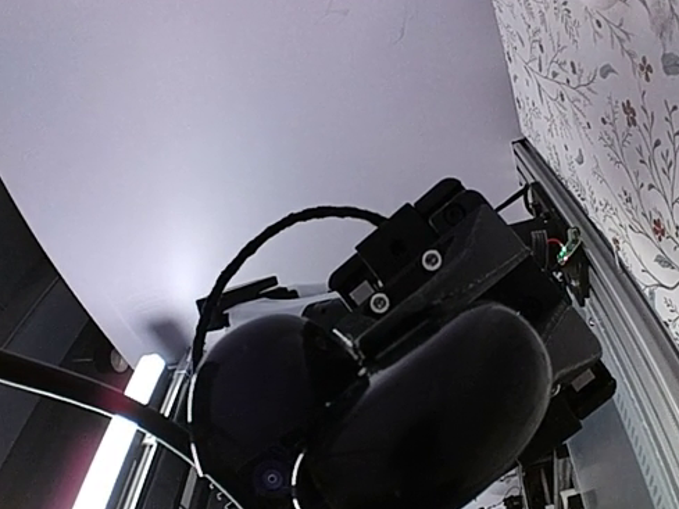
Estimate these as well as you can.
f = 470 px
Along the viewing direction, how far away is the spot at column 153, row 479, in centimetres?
About 73 centimetres
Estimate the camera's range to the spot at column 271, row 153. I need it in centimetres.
About 74 centimetres
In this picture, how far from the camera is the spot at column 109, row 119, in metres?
About 0.72 metres
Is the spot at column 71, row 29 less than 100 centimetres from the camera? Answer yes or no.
Yes
